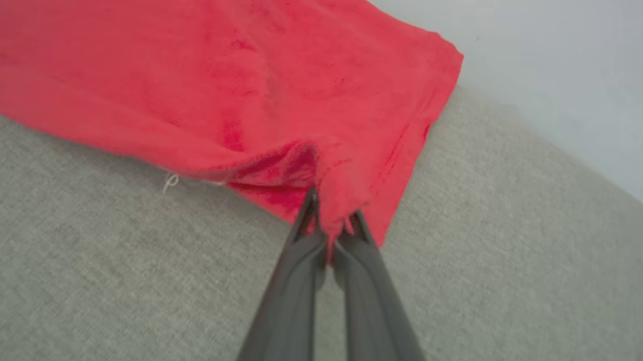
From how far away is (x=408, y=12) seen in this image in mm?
400

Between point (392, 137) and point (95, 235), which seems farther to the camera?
point (392, 137)

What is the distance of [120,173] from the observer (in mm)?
160

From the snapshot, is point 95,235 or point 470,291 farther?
point 470,291

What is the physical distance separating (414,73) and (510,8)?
19.7 cm

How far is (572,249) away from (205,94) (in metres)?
0.26

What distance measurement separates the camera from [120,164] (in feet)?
0.53

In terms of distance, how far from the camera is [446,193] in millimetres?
204

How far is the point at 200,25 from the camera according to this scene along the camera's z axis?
20.8 cm

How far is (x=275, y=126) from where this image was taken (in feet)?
0.58

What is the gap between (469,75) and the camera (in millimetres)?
414

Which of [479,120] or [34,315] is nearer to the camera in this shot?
[34,315]

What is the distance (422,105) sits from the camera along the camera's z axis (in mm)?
226

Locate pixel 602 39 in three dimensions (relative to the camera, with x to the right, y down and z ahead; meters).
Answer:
(0.287, -0.145, 0.313)

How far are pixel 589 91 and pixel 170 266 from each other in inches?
17.62

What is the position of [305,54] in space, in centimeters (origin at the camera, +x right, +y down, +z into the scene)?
(-1.1, -9.0, 22.7)

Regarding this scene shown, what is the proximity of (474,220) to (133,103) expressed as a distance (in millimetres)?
209

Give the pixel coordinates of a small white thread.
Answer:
(170, 182)
